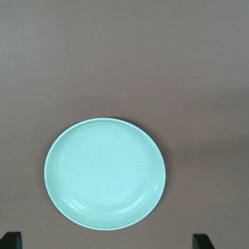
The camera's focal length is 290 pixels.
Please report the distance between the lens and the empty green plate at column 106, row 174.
Somewhere near 19.8 inches.
